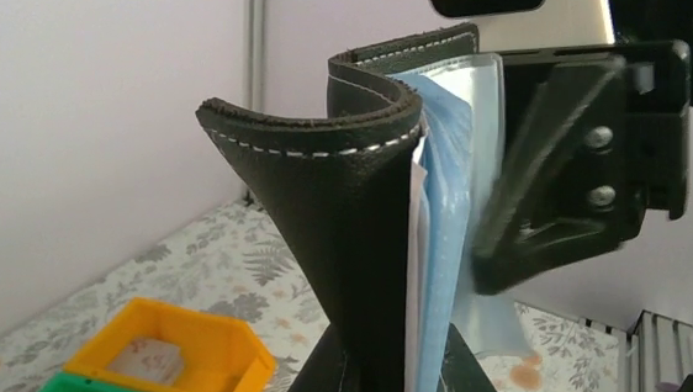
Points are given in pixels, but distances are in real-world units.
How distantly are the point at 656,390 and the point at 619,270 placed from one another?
0.620 feet

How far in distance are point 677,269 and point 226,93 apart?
772 mm

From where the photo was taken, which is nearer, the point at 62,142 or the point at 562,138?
the point at 562,138

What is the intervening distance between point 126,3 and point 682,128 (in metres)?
0.691

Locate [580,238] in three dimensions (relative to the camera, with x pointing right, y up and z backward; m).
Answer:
(0.074, -0.013, -0.165)

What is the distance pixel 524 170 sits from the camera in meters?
0.145

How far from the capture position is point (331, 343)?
0.266 feet

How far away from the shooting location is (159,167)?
0.843 metres

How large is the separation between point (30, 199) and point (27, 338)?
0.173m

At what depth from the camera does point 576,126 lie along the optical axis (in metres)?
0.150

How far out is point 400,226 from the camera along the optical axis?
0.231ft

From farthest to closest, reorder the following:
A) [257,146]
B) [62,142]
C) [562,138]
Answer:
[62,142] → [562,138] → [257,146]

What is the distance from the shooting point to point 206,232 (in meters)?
0.928

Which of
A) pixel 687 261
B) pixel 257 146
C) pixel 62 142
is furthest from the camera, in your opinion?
pixel 687 261

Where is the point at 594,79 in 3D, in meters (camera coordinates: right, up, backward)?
(0.075, 0.035, -0.155)

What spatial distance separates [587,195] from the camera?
0.170 m

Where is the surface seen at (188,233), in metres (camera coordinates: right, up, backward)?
(-0.263, -0.061, -0.919)

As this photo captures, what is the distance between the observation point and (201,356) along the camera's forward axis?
65.2 centimetres

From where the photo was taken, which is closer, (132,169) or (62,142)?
(62,142)

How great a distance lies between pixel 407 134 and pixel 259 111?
953 millimetres

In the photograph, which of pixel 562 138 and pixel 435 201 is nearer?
pixel 435 201

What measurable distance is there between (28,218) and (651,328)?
86.4 cm

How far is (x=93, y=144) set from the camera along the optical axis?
0.718 metres
